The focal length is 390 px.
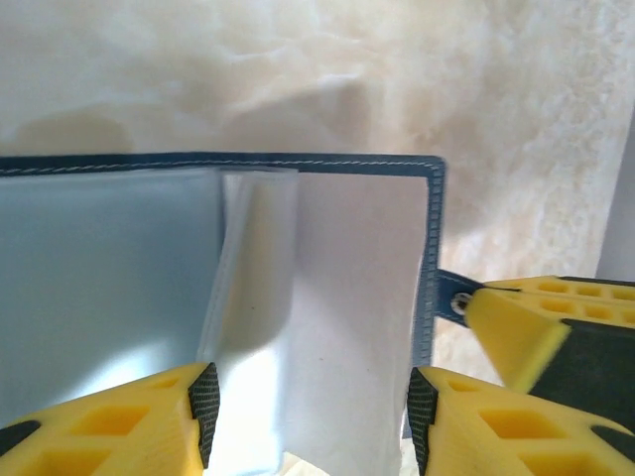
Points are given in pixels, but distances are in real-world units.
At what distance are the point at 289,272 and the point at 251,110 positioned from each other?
0.054 metres

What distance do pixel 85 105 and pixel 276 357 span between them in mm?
94

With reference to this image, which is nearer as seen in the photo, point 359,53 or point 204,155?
point 204,155

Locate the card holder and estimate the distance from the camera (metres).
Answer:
(100, 258), 0.104 metres

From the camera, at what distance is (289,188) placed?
12.5 centimetres

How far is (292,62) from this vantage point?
0.435 feet

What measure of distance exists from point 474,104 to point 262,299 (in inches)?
6.68

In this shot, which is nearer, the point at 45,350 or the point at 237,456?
the point at 45,350

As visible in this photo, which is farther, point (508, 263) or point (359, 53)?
point (508, 263)

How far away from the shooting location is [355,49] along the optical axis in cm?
15.0

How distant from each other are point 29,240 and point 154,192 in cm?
3.2

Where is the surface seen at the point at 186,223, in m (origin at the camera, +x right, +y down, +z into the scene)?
(-0.038, -0.005, 0.118)

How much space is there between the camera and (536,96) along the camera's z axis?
0.880ft

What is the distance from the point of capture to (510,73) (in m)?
0.237

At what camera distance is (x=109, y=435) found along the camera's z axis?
0.060 metres

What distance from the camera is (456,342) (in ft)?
0.883

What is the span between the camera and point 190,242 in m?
0.120

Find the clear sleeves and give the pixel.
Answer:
[336, 297]

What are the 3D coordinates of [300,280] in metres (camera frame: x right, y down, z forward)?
(-0.004, 0.013, 0.134)
